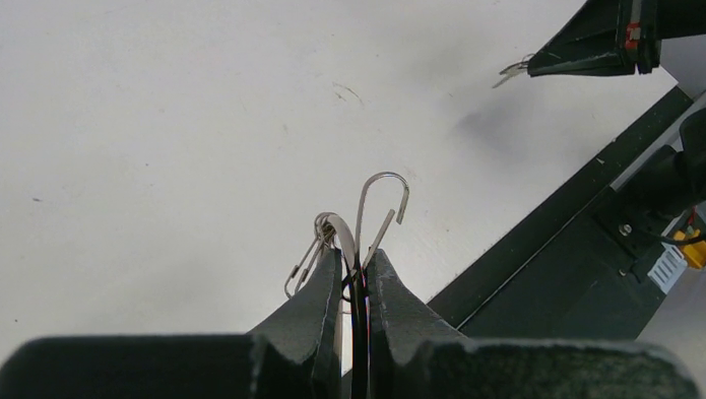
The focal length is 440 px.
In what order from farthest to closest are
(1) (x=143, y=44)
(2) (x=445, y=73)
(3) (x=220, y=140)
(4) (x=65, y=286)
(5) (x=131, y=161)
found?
(2) (x=445, y=73) > (1) (x=143, y=44) > (3) (x=220, y=140) > (5) (x=131, y=161) > (4) (x=65, y=286)

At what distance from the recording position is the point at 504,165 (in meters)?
0.511

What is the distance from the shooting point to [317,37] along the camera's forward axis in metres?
0.533

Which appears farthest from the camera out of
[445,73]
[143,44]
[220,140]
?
[445,73]

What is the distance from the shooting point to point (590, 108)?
59.1 centimetres

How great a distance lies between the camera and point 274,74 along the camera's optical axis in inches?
19.41

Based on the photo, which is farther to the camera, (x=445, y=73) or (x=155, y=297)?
(x=445, y=73)

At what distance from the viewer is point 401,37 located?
0.568 meters

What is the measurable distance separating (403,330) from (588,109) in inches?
24.32

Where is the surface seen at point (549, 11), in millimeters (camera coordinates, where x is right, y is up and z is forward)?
(302, 289, 668)

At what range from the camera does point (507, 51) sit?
0.603m

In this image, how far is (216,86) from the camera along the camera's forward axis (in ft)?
1.538

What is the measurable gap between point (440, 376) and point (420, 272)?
1.327 feet

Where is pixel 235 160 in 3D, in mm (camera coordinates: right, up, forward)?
(-115, 38, 434)

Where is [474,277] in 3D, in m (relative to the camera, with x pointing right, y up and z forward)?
(0.123, -0.079, 0.441)

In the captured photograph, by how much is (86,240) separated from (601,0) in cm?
48.0

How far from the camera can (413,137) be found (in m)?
0.498

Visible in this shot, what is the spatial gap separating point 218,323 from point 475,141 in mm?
344

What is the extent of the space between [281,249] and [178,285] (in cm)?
9.2

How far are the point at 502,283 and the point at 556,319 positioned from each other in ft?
0.213

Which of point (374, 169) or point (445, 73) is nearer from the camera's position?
point (374, 169)

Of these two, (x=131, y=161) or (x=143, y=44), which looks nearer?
(x=131, y=161)

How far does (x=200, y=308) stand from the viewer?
36.7cm
